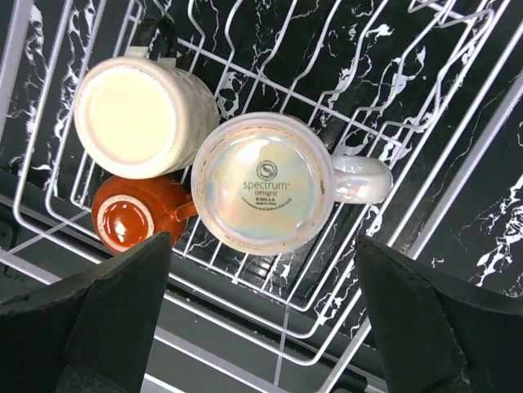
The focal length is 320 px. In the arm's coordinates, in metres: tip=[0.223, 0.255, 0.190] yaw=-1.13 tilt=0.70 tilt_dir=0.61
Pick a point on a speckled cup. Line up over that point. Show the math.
Speckled cup: at (265, 180)
Where the gripper would land: (272, 220)
Error right in the image ≈ -0.005 m
Error up in the image ≈ 0.023 m
Image right, in the arm's axes = (cos(yaw), sin(yaw)) = (cos(-1.13), sin(-1.13)) = (0.427, -0.904)
Image up, in the arm's axes = (-sin(yaw), cos(yaw)) = (0.904, 0.427)
Move = error right × image right + error up × image up = -0.005 × (0.427, -0.904) + 0.023 × (0.904, 0.427) = (0.019, 0.014) m
Goal = tip + move = (0.223, 0.255) + (0.019, 0.014) = (0.242, 0.269) m
Distance to move = √(0.019² + 0.014²) = 0.024 m
Lined up before the move (within 0.02 m)? 0.024 ≥ 0.02, so no
